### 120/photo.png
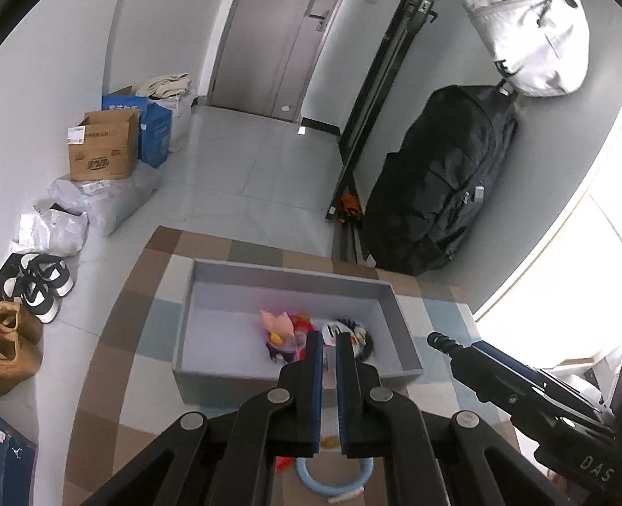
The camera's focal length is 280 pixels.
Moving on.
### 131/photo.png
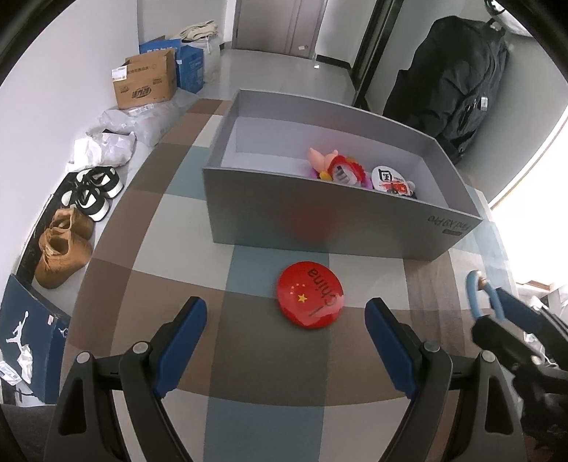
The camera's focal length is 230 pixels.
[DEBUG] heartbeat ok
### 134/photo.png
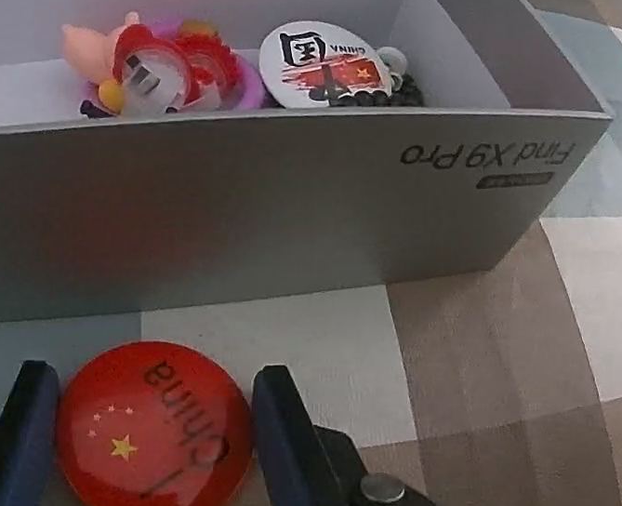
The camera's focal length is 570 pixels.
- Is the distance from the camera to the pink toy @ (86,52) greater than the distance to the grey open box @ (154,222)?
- yes
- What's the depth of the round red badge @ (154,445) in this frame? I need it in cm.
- 10.3 cm
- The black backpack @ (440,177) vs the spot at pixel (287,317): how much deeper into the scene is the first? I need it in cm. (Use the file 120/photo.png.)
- 20.8 cm
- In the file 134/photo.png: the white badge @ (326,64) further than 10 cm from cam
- yes
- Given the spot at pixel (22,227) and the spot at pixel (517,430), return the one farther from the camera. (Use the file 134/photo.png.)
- the spot at pixel (517,430)
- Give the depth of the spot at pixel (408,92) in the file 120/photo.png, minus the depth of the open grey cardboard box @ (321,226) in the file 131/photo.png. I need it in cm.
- 82.8 cm
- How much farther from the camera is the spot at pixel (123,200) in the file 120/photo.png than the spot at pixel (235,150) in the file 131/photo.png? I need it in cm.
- 61.1 cm
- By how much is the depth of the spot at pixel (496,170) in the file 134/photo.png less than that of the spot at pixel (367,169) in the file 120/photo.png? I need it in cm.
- 114.0 cm
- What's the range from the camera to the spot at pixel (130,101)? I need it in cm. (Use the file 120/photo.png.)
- 83.1 cm
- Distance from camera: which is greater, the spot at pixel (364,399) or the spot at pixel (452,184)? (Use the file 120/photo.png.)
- the spot at pixel (452,184)
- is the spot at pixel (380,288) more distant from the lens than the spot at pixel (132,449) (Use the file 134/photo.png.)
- yes
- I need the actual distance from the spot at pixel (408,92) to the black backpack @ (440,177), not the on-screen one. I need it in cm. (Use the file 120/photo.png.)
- 75.1 cm
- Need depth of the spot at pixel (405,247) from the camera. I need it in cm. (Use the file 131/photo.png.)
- 14.2 cm
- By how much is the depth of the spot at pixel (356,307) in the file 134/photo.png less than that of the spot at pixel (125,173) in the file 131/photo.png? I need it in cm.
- 52.6 cm
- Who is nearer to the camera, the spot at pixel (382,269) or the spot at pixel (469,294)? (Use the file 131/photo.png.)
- the spot at pixel (469,294)
